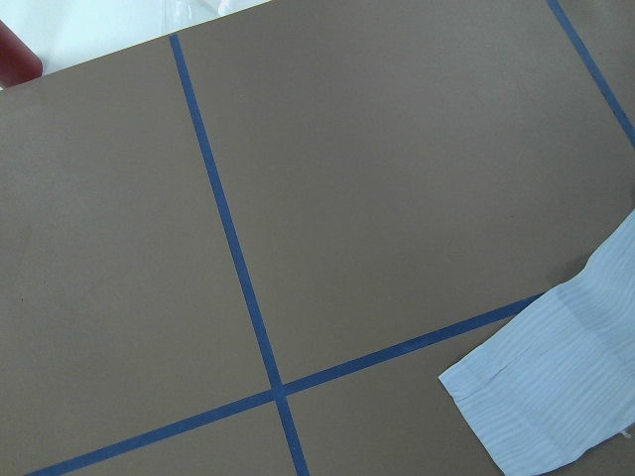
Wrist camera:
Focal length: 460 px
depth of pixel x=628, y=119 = 45.3 centimetres.
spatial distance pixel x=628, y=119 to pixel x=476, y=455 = 35.3 centimetres.
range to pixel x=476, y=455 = 38.4 centimetres.
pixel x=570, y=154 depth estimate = 44.7 centimetres.
